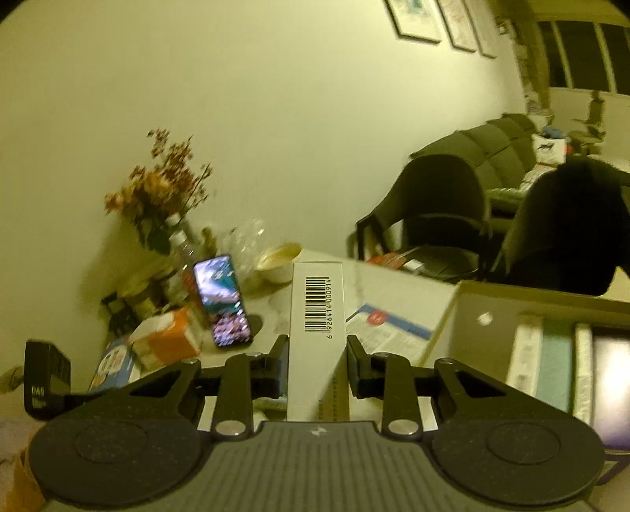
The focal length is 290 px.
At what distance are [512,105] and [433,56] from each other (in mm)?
1832

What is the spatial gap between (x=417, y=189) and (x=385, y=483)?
1.259 m

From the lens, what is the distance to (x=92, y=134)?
1.740ft

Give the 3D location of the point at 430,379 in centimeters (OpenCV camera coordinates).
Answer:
(3.5, 3.3, 8.2)

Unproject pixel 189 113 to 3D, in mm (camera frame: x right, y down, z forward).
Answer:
(-365, -453, 689)

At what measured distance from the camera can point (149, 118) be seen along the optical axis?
2.030ft

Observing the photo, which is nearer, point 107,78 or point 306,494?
point 306,494

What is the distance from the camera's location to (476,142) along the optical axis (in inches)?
59.38

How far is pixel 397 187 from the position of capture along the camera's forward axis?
1.179m

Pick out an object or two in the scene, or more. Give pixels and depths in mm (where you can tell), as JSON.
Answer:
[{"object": "tall white barcode box", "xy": [317, 315], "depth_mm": 136}, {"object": "bowl", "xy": [280, 260]}]

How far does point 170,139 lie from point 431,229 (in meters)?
1.086

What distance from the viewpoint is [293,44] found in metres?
0.820

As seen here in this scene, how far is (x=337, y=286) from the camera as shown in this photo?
0.483ft

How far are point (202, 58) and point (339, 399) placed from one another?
3.098 ft

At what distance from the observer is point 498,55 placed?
79.75 inches

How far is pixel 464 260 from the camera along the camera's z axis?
1.076 m

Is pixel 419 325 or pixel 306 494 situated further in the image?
pixel 419 325

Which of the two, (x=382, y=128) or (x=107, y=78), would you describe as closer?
(x=107, y=78)
